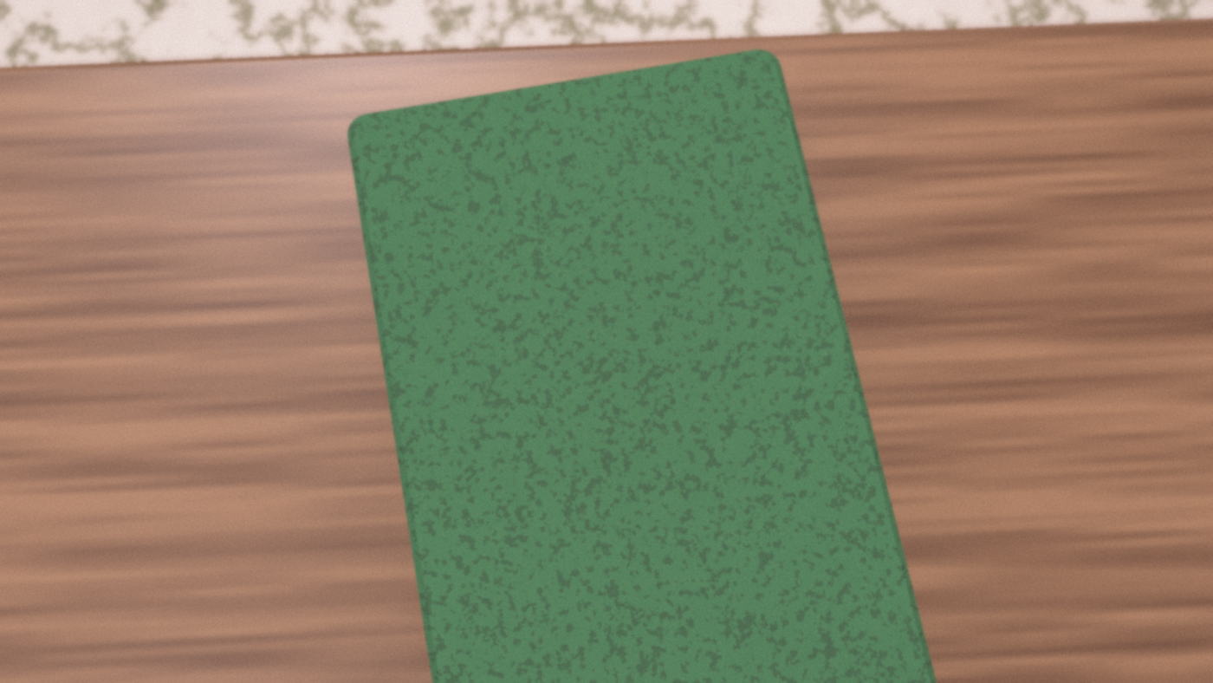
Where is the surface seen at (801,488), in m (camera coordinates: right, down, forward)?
(0.026, 0.019, 0.197)

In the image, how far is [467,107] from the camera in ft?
0.698

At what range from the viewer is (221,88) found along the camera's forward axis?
9.42 inches

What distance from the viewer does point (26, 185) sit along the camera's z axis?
0.766ft

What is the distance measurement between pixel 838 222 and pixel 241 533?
0.102 meters

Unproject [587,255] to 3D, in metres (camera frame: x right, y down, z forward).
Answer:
(-0.003, -0.012, 0.206)

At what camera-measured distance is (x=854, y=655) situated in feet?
0.626

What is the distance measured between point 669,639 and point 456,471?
35mm

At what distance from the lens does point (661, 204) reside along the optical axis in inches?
8.22

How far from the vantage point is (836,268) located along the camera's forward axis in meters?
0.232

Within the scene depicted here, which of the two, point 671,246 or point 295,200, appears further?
point 295,200

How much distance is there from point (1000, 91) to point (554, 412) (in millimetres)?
96

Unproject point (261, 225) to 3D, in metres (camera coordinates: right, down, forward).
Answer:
(-0.053, -0.018, 0.232)

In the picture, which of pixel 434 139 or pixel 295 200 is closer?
pixel 434 139

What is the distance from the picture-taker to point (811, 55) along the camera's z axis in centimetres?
24.3

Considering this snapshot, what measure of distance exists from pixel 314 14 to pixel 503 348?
105.5 centimetres

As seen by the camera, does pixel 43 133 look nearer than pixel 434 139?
No

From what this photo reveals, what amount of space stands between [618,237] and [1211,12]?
3.773 feet

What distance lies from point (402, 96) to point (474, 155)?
35 millimetres

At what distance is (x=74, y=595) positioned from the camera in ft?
0.705

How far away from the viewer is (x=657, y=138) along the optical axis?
21.2 cm
